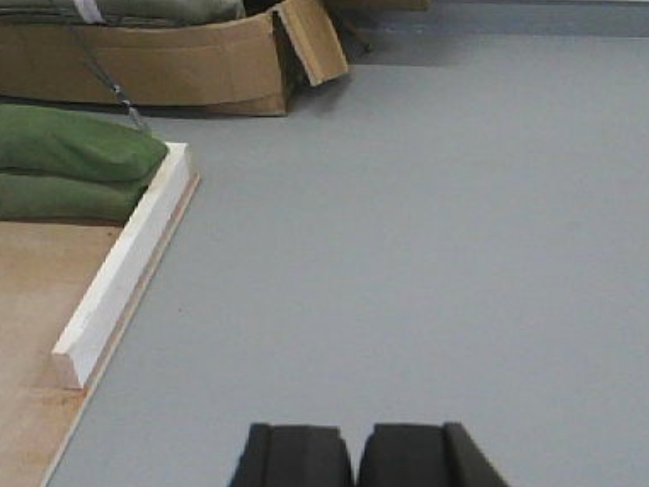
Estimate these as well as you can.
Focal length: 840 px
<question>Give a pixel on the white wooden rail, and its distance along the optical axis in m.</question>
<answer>[126, 264], 1.53 metres</answer>
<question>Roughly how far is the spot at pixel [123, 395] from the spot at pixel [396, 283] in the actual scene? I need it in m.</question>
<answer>0.53 metres</answer>
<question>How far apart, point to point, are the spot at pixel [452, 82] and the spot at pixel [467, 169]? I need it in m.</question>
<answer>0.44 metres</answer>
